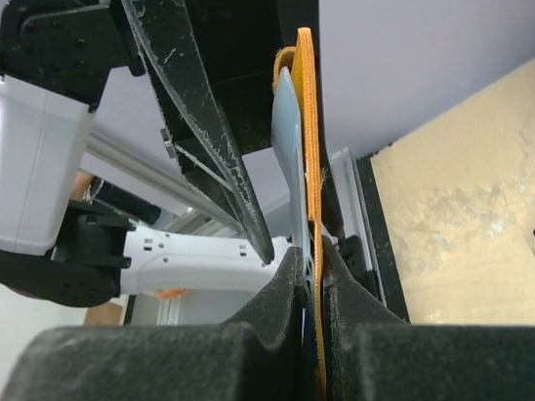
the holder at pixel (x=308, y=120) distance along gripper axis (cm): 1.6
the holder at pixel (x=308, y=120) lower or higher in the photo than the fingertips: higher
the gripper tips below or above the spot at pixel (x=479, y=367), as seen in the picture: above
